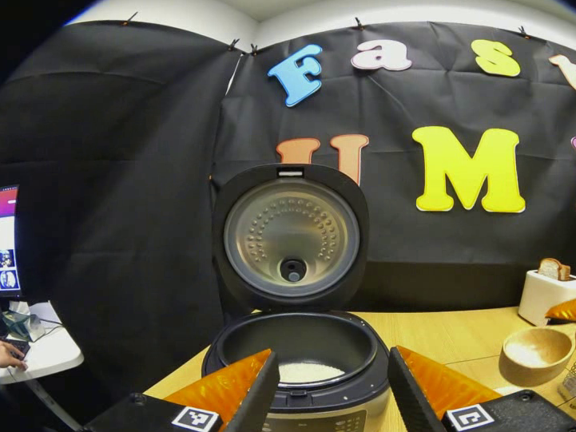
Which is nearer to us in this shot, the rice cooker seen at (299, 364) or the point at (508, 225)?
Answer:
The rice cooker seen at (299, 364)
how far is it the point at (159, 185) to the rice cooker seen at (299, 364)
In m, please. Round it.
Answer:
0.75 meters
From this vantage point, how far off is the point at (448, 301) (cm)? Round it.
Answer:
59 centimeters
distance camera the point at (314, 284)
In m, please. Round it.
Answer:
0.35 meters
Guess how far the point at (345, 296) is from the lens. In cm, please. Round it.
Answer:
35 centimeters
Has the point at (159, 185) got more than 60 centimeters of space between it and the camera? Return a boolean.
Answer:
True
